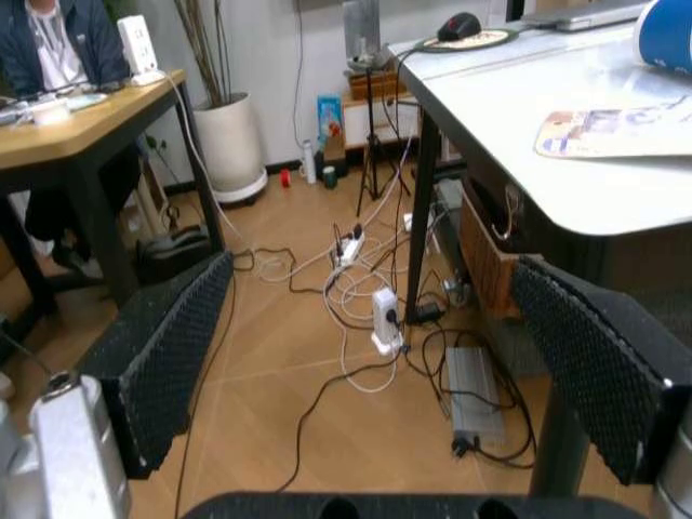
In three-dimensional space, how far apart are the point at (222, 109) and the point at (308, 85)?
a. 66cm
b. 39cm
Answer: a
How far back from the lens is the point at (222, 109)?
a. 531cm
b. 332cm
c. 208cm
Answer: c
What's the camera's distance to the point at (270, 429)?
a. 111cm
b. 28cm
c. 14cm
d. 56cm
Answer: a
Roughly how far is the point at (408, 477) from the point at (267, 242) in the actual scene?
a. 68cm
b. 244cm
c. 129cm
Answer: c
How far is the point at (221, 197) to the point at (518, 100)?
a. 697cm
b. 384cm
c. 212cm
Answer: c
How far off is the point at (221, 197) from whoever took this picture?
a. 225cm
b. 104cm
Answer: a
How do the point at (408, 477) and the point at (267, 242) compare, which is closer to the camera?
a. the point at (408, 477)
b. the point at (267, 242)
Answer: a
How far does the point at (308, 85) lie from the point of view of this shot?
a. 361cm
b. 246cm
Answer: b
